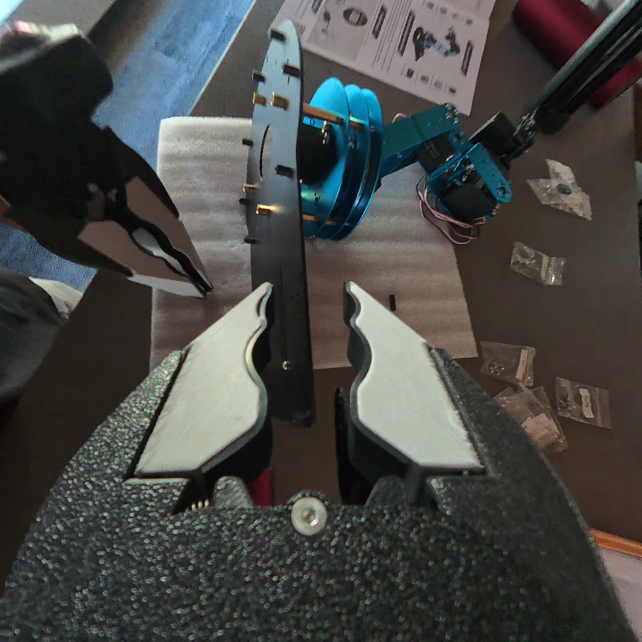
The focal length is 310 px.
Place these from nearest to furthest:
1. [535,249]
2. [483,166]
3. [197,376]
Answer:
[197,376] → [483,166] → [535,249]

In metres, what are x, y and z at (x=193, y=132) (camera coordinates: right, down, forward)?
(-0.137, -0.201, 0.327)

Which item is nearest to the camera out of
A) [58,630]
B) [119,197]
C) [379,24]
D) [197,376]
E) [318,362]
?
[58,630]

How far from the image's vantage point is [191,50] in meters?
1.715

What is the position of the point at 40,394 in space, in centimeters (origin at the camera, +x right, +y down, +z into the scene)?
(-22.3, 5.9, 24.2)

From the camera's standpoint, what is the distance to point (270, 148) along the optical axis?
9.45 inches

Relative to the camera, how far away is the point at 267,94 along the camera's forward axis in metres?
0.242

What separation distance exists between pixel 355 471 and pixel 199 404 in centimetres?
23.1

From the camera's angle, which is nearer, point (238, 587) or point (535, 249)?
point (238, 587)

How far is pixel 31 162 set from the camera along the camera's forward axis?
0.583 ft

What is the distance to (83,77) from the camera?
0.130 metres

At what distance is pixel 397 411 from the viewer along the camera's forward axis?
7.5cm

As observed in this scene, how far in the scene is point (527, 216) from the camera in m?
0.390

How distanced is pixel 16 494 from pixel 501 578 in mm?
317

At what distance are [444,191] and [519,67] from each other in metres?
0.301

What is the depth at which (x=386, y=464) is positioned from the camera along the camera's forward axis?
0.068 meters

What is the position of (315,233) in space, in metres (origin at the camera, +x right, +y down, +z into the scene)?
(-0.005, -0.074, 0.262)

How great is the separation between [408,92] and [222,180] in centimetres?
28.4

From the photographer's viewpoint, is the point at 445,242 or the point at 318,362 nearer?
the point at 318,362

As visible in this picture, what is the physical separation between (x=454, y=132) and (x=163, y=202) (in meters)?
0.282

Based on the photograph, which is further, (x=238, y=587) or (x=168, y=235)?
(x=168, y=235)

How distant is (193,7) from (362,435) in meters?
2.666

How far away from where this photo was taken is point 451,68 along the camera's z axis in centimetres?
43.9
